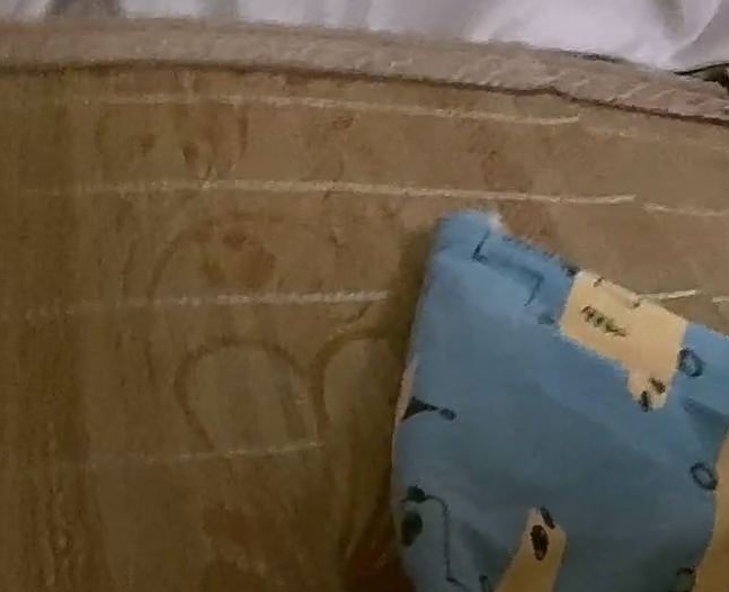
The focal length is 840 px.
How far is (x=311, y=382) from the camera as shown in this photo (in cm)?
25.1

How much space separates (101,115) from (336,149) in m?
0.10

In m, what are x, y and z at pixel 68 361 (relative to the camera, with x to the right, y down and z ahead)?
(-0.089, 0.017, 0.236)

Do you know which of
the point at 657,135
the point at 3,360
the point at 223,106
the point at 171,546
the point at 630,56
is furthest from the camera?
the point at 630,56

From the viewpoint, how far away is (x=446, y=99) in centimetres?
41.0

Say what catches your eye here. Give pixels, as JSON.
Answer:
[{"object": "pants", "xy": [633, 474]}]

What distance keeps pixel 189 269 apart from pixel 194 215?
0.03 m

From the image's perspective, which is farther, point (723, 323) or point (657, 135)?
point (657, 135)

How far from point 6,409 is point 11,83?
18.5 centimetres

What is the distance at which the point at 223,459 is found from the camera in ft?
0.73

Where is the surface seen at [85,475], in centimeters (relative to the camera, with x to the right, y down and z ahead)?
(-7.5, 4.6, 20.9)

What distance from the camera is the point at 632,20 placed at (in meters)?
0.49

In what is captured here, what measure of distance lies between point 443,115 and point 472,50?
8.3cm

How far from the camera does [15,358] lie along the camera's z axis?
0.764ft

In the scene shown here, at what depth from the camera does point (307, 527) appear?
0.21 metres

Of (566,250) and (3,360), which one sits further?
(566,250)

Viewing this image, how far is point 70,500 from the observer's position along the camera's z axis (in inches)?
7.94

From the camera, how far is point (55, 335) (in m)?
0.24
